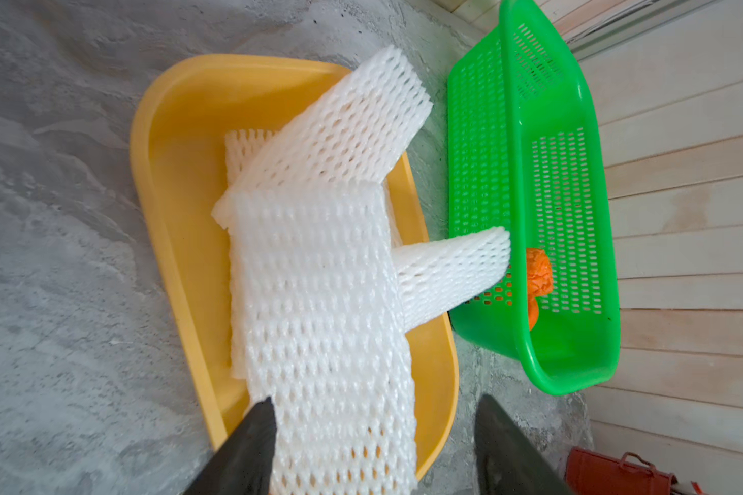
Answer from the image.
Centering the claw on the yellow tub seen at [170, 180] means moving it 11.3 cm to the left and 1.9 cm up.
The range from the camera to the yellow tub is 18.9 cm.
